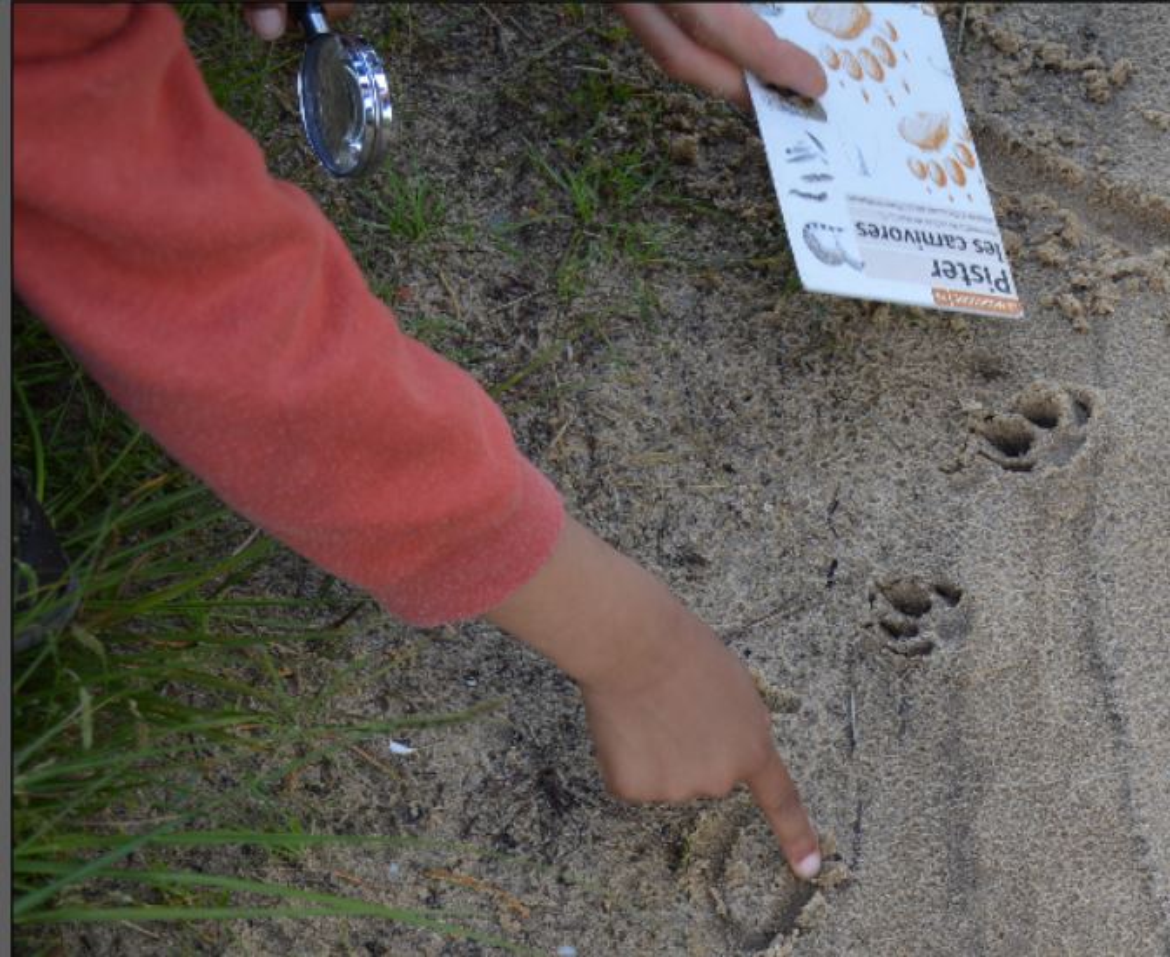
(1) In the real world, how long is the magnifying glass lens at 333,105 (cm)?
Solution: 6.1 cm
